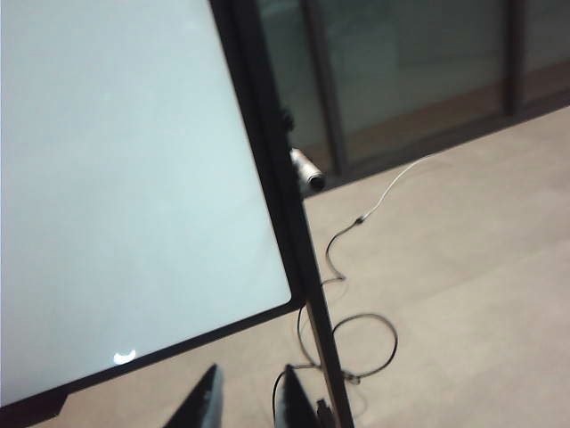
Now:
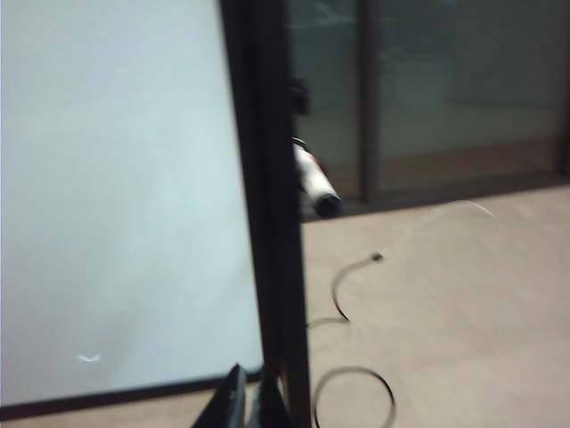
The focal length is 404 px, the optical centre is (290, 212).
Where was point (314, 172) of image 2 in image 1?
[304, 162]
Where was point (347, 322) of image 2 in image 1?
[344, 279]
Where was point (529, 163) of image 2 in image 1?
[479, 110]
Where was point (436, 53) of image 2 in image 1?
[378, 27]
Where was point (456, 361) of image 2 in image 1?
[441, 292]
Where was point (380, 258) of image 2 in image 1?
[363, 220]
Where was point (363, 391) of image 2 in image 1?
[369, 332]
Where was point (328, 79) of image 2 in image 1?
[286, 68]
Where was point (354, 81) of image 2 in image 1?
[309, 65]
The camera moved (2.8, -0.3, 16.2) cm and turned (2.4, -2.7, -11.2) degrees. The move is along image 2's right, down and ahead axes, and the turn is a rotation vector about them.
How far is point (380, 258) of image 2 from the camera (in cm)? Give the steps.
Same point in image 1: (363, 220)
Lens distortion: small
Without the rotation = (363, 220) rotated by (-2.4, 2.7, 11.2) degrees = (378, 253)
Disparity in y = 253 - 258 = -5 px, too small to triangulate
Depth by eye ≈ 170.4 cm
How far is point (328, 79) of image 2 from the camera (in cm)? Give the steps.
Same point in image 1: (286, 68)
Lens distortion: small
Without the rotation = (286, 68) rotated by (-2.4, 2.7, 11.2) degrees = (331, 90)
Disparity in y = 90 - 79 = 11 px
Pixels from centre = 90 - 212 = -122 px
Depth = (focal length * move down - pixels from centre * move ahead) / disparity = (404 * (-0.3) - (-122) * 16.2) / 11 = (-121.2 - (-1976.4)) / 11 = 1855.2 / 11 = 168.7 cm
